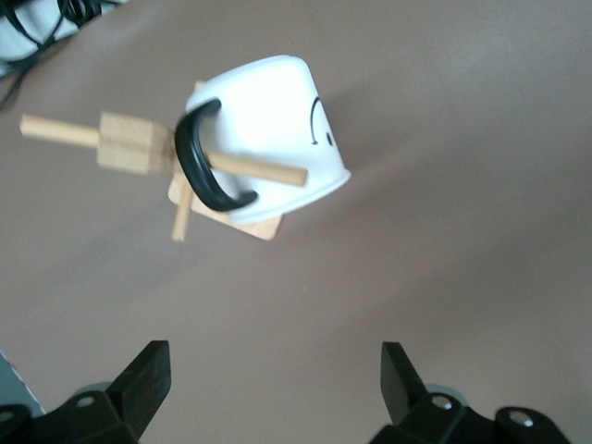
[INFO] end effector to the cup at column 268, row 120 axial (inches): 1.9
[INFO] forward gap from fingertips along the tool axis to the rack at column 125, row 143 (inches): 0.7
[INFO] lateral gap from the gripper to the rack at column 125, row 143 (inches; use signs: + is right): -2.9
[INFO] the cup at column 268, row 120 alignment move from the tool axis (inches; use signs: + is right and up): -0.3, 4.6
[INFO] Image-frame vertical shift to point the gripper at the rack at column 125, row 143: up
